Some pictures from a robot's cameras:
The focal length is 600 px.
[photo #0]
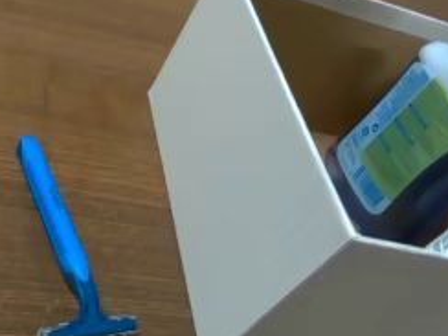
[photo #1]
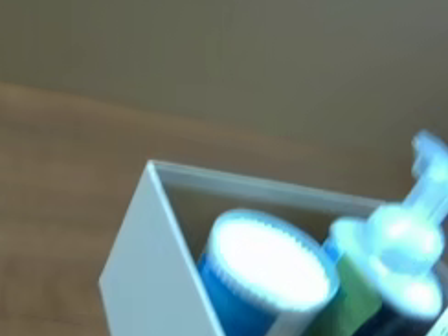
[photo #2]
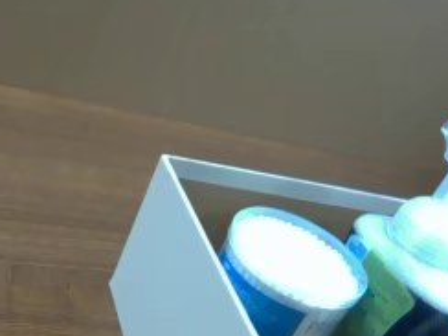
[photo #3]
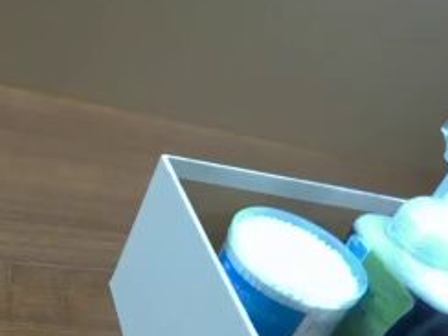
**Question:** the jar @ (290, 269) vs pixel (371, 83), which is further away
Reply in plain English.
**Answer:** Probably pixel (371, 83).

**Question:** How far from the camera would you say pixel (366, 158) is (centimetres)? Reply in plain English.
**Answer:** 80.6 cm or so.

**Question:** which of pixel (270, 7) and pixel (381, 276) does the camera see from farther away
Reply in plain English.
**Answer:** Pixel (270, 7) is more distant.

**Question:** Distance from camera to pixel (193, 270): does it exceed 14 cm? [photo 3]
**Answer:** yes

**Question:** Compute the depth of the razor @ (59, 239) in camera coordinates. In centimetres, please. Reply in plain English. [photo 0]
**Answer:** Looks like 25.9 cm.

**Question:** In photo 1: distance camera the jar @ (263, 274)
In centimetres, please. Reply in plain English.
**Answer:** Depth: 35.7 cm.

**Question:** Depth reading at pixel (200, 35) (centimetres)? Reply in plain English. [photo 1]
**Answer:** It's roughly 65.2 cm from the lens.

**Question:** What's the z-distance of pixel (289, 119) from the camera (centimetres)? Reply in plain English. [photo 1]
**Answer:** Somewhere near 75.8 cm.

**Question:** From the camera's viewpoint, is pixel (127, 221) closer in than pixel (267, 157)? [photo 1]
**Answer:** yes

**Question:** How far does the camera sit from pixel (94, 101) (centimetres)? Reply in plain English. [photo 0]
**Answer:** The depth is 35.3 cm.

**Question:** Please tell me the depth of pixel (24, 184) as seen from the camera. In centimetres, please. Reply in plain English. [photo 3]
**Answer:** Depth: 44.9 cm.

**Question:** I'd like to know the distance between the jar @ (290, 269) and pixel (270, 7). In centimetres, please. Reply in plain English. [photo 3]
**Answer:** Straight line: 37.9 cm.

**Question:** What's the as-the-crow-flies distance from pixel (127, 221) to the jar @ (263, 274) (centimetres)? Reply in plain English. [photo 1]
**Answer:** Approximately 9.0 cm.

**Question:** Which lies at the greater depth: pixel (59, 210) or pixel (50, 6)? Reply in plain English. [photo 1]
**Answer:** Probably pixel (50, 6).

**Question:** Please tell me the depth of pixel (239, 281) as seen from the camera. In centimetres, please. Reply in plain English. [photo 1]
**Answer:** 34.6 cm.

